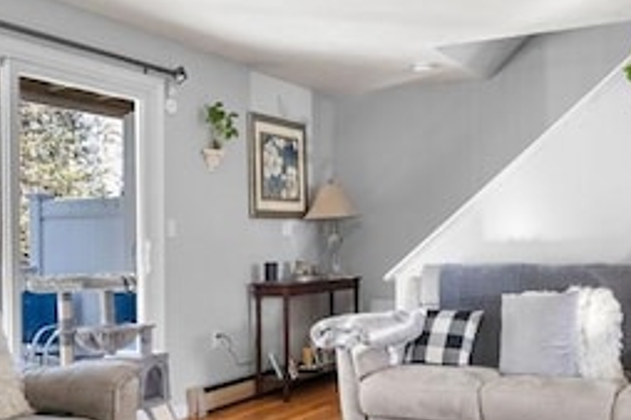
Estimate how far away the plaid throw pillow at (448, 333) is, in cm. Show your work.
Edge pixels: (405, 347), (474, 346)
True size: about 34.9 cm
Apparent size = sqrt((474 - 405)^2 + (347 - 346)^2) = 69 px
Focal length: about 760 px
Depth = focal length * true size / apparent size = 760 * 34.9 / 69 = 384.4 cm
